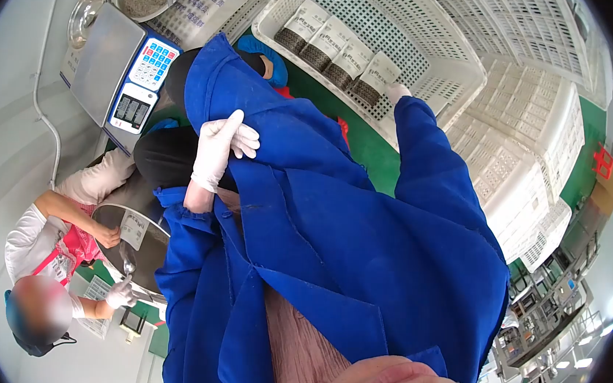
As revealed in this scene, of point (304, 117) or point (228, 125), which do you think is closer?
point (228, 125)

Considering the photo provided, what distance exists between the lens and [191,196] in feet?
1.099

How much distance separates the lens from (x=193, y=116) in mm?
352

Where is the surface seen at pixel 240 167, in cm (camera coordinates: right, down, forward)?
(-11.3, -4.2, 37.4)

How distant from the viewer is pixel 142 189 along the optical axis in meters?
0.603

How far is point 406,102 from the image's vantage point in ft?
1.582

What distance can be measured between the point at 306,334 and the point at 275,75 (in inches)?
29.51

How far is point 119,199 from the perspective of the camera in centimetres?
52.6

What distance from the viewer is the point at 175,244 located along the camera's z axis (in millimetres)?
338

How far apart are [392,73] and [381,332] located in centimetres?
92.4

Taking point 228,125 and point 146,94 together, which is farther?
point 146,94

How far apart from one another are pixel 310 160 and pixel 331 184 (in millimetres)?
58

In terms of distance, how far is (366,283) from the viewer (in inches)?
8.45

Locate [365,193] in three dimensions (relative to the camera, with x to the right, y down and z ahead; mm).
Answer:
(92, 3, 339)

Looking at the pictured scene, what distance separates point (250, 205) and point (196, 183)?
0.097 meters

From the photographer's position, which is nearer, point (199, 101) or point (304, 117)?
point (199, 101)

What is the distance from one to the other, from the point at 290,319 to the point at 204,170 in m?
0.250

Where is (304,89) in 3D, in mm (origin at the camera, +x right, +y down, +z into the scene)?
(-4, -457, 934)

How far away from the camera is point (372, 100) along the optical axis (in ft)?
2.698

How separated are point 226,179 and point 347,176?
245 millimetres

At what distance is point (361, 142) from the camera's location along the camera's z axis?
1008mm
